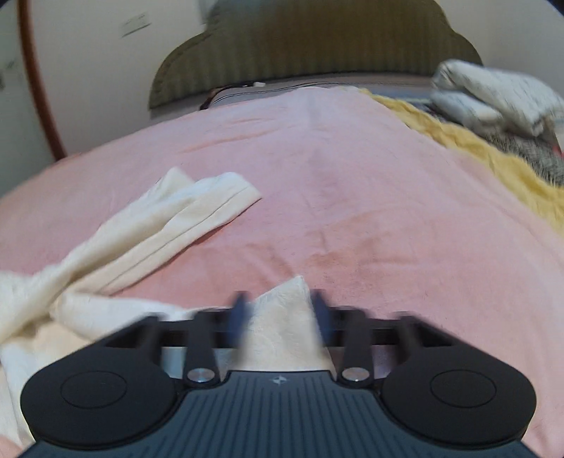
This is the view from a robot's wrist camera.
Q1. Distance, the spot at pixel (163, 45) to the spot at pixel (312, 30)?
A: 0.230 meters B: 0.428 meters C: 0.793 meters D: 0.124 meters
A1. C

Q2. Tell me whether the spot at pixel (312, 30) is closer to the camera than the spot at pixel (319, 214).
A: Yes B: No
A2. B

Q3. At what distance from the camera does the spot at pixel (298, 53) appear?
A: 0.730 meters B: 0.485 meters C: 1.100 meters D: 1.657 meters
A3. C

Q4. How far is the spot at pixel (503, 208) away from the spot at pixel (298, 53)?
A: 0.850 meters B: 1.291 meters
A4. B

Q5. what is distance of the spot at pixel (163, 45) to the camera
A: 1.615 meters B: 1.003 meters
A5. B

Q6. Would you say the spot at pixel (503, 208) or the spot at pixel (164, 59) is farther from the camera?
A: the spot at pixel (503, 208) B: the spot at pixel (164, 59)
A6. B

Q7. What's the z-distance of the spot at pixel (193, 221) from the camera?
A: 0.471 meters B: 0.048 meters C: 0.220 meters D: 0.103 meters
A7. C

